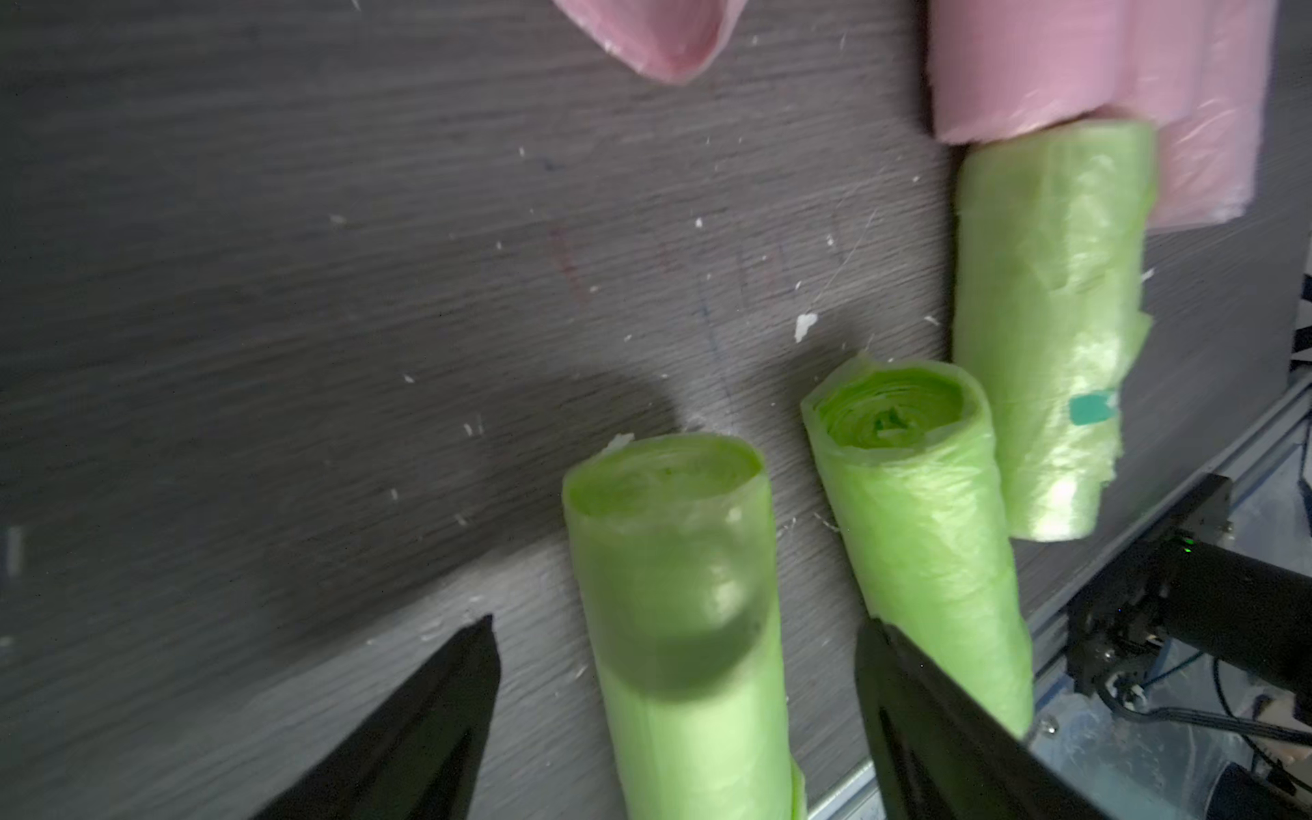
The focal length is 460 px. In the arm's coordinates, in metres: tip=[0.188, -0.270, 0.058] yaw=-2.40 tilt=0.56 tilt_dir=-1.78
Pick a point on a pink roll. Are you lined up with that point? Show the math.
Pink roll: pixel (1022, 58)
Spot straight below the gripper: (668, 653)
Error right in the image ≈ 0.117 m
Error up in the image ≈ 0.133 m
Image right, in the arm's axes = (cos(yaw), sin(yaw)) = (cos(-2.40), sin(-2.40)) = (-0.737, -0.675)
Image up, in the arm's axes = (-sin(yaw), cos(yaw)) = (0.675, -0.737)
Move = error right · image right + error up · image up = 0.117 · (-0.737, -0.675) + 0.133 · (0.675, -0.737) = (0.004, -0.177) m
New position = tip + move = (0.188, -0.270) + (0.004, -0.177) = (0.192, -0.447) m
Distance to move = √(0.004² + (-0.177)²) = 0.177 m
Lined up (within 0.02 m)? 0.177 ≥ 0.02, so no
